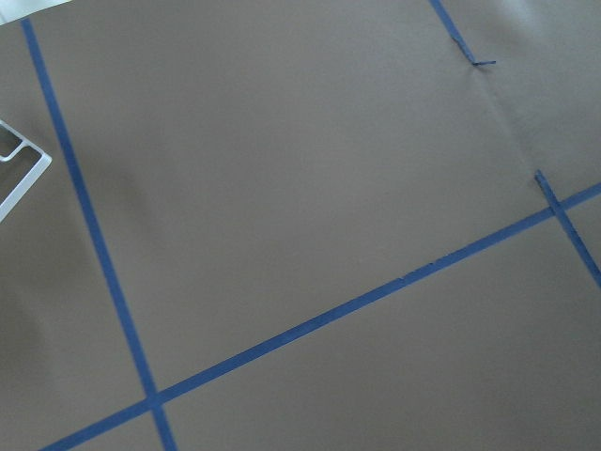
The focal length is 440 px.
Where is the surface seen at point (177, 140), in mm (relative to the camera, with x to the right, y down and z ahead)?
(-109, -77, 386)

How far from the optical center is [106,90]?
1.293 feet

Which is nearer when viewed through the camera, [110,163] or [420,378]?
[420,378]

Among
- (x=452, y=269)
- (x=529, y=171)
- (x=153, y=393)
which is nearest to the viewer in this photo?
(x=153, y=393)

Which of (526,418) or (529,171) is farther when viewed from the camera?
(529,171)

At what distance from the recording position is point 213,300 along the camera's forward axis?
35.3 centimetres

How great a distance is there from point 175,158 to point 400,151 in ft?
0.658

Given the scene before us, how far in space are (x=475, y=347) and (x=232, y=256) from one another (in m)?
0.212

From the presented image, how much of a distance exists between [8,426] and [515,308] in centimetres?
40.6

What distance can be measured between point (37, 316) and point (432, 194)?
341 mm

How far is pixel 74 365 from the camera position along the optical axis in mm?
334

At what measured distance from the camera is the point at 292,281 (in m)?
0.361

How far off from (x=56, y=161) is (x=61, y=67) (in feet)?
0.304

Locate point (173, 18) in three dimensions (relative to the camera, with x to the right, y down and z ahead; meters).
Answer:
(-0.122, -0.200, 0.416)

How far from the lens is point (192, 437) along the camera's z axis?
1.071ft

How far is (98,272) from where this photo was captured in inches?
13.91

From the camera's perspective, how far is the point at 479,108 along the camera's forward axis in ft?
1.353

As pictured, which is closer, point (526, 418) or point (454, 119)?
point (526, 418)

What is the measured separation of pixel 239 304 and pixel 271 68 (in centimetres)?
22.1

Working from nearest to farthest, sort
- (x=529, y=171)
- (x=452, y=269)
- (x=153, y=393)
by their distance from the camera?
(x=153, y=393), (x=452, y=269), (x=529, y=171)

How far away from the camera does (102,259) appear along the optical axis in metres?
0.356

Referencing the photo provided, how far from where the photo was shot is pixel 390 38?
0.426m

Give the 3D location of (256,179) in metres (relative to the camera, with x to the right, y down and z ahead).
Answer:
(-0.038, -0.042, 0.381)
